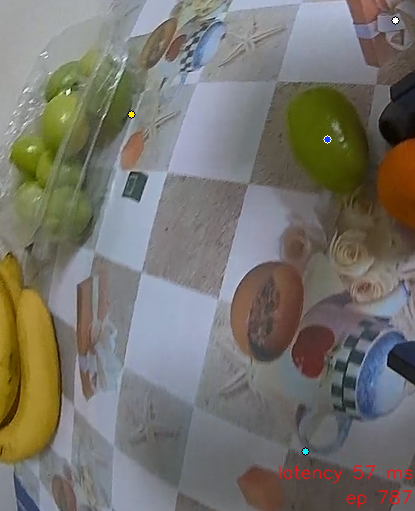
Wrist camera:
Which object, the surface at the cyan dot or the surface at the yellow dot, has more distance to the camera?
the surface at the yellow dot
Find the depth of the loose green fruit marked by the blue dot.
around 14.6 cm
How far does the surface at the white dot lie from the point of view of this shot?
around 16.0 cm
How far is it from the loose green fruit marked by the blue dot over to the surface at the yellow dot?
around 18.6 cm
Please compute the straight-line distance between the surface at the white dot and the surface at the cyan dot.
around 24.5 cm
